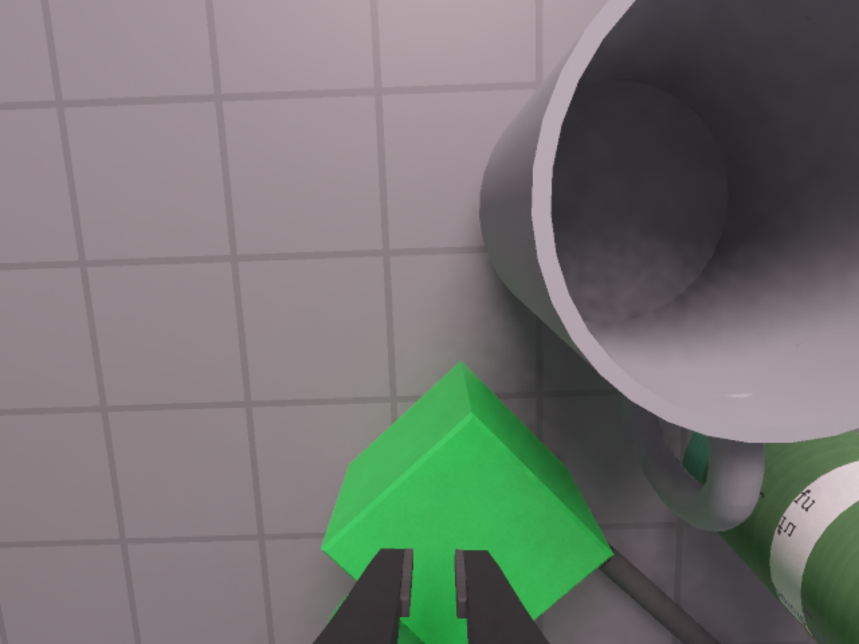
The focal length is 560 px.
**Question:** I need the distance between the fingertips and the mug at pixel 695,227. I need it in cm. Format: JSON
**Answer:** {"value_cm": 13.4}

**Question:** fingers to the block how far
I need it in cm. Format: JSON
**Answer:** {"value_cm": 2.5}

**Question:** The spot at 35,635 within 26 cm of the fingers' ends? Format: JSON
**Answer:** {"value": true}

